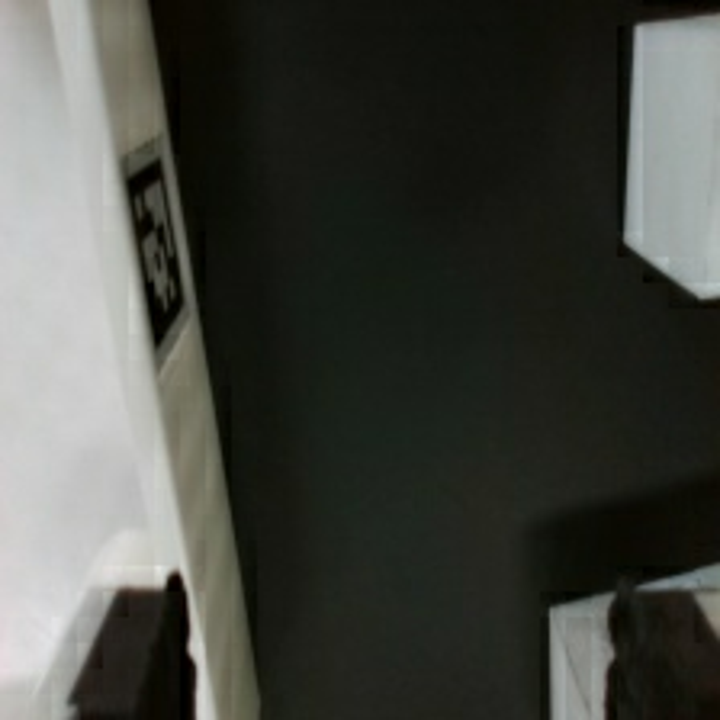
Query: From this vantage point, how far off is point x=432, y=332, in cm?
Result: 13.4
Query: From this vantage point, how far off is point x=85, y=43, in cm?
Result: 9.0
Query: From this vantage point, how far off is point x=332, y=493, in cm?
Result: 14.1
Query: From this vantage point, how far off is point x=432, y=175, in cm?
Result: 12.7
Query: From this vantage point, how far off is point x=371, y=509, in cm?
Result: 14.3
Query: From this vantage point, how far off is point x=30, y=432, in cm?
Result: 13.2
